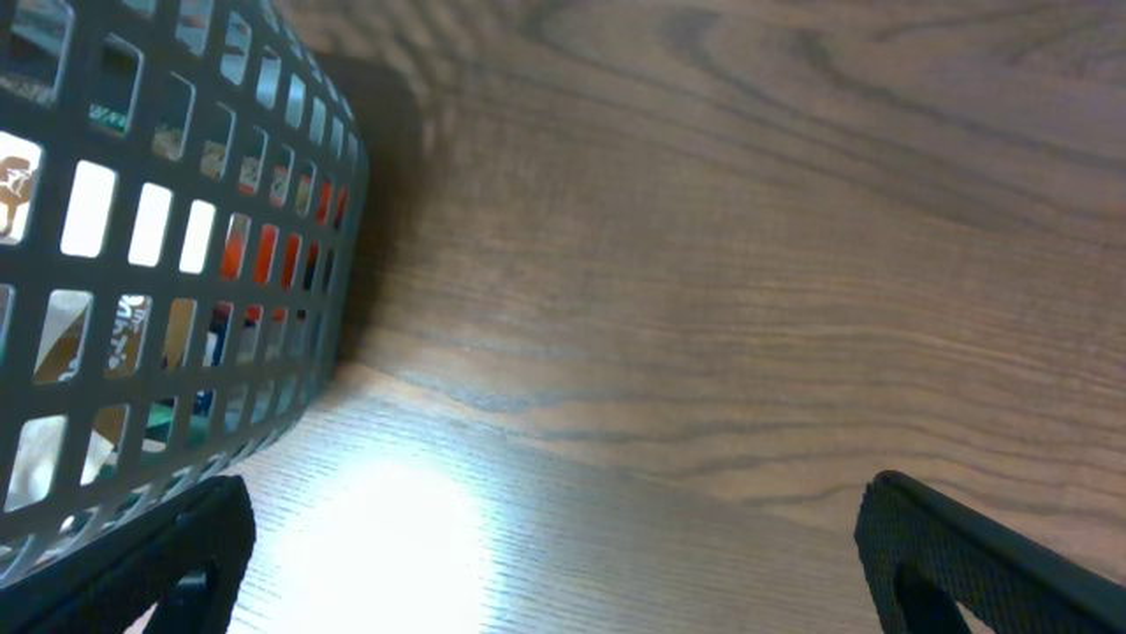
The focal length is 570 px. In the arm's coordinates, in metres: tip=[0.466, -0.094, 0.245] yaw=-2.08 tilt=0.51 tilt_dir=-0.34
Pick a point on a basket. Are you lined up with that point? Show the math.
Basket: pixel (185, 159)
Going straight down, the gripper lands at: (598, 404)
Error right in the image ≈ -0.133 m
Error up in the image ≈ 0.092 m
Image right, in the arm's axes = (cos(yaw), sin(yaw)) = (cos(-2.08), sin(-2.08)) = (-0.487, -0.873)
Image up, in the arm's axes = (-sin(yaw), cos(yaw)) = (0.873, -0.487)
Move = error right · image right + error up · image up = -0.133 · (-0.487, -0.873) + 0.092 · (0.873, -0.487) = (0.145, 0.071) m
Goal = tip + move = (0.466, -0.094) + (0.145, 0.071) = (0.611, -0.023) m
Length of the move = √(0.145² + 0.071²) = 0.161 m
Lined up (within 0.02 m)? 0.161 ≥ 0.02, so no
